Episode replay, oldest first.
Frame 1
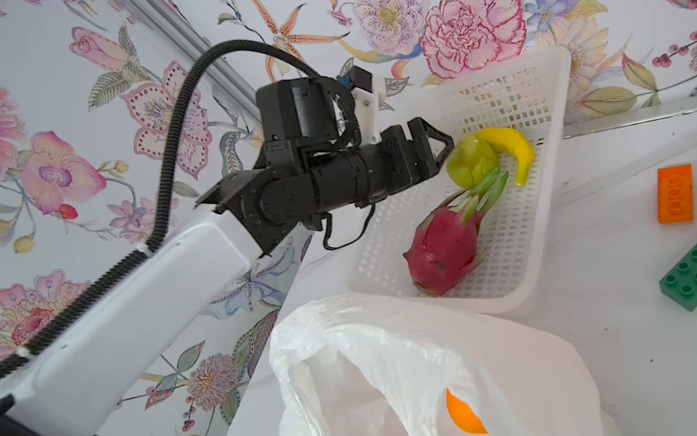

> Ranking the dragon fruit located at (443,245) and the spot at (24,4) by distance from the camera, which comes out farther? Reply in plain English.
Of the pair the dragon fruit located at (443,245) and the spot at (24,4), the one farther out is the spot at (24,4).
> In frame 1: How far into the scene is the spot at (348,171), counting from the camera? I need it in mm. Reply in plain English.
From the lens, the spot at (348,171) is about 427 mm away.
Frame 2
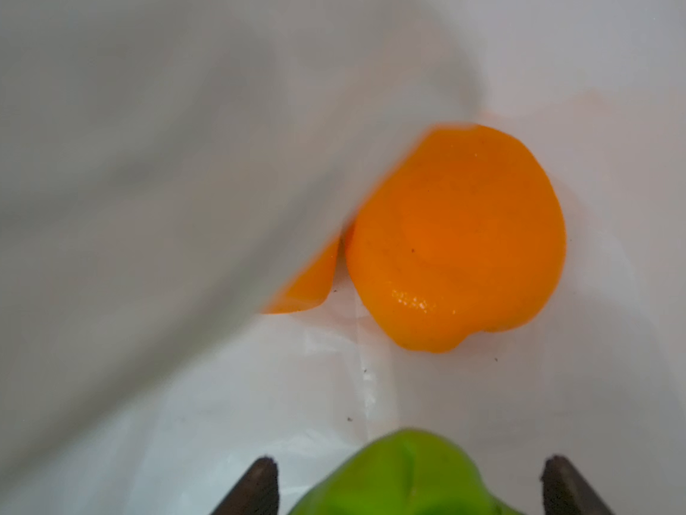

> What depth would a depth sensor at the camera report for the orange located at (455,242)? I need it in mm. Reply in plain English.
The estimated depth of the orange located at (455,242) from the camera is 121 mm.
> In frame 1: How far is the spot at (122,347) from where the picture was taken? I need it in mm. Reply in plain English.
The spot at (122,347) appears at a camera distance of 299 mm.
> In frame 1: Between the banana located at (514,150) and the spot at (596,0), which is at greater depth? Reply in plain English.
Comparing how far the banana located at (514,150) and the spot at (596,0) are from the camera, the farther is the banana located at (514,150).
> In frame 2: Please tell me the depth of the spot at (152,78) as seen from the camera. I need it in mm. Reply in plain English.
The camera depth at the spot at (152,78) is 220 mm.
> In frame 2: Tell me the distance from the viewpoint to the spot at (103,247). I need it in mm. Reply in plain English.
The estimated depth of the spot at (103,247) from the camera is 202 mm.
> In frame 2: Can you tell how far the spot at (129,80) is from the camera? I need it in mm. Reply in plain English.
From the lens, the spot at (129,80) is about 223 mm away.
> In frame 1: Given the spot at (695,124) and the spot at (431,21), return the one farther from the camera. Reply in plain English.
Between the spot at (695,124) and the spot at (431,21), the one lying at greater depth is the spot at (431,21).
